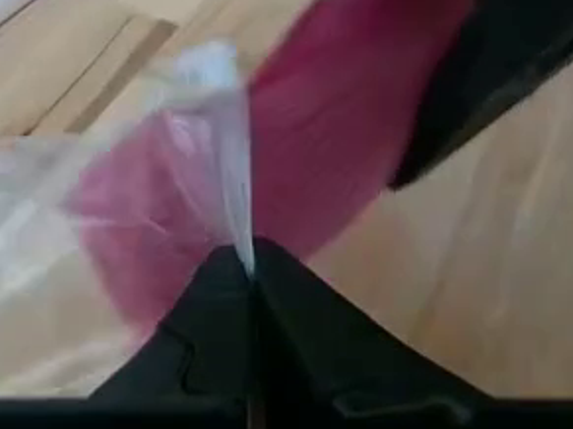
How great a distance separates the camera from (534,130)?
0.221 metres

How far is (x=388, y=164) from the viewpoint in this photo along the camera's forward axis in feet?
0.477

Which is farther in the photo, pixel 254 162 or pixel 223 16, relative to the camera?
pixel 223 16

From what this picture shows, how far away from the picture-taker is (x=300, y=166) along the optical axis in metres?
0.128

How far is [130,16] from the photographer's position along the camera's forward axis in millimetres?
246

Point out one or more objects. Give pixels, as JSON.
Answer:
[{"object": "clear bag", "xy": [231, 207]}]

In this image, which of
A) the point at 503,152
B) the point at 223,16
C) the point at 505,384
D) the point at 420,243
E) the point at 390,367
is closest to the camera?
the point at 390,367

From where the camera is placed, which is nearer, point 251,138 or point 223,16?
point 251,138

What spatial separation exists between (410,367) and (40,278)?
5.38 inches

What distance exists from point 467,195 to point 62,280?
0.405ft

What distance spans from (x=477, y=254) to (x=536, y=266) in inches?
0.61

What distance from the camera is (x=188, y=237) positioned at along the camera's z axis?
4.63 inches

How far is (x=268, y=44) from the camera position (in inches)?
9.44

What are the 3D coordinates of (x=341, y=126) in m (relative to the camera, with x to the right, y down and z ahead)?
(0.011, -0.018, 0.131)

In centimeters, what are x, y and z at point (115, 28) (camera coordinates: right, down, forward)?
(-6.8, -7.4, 24.2)

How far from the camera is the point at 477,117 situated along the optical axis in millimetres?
139

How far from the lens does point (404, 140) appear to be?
0.146 meters
